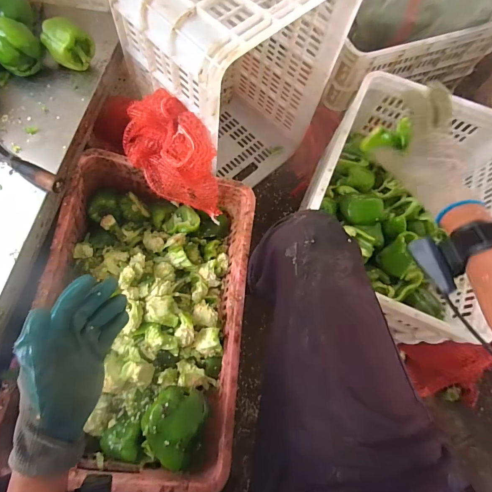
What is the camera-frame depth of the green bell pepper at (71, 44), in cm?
57.6
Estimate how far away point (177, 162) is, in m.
0.532
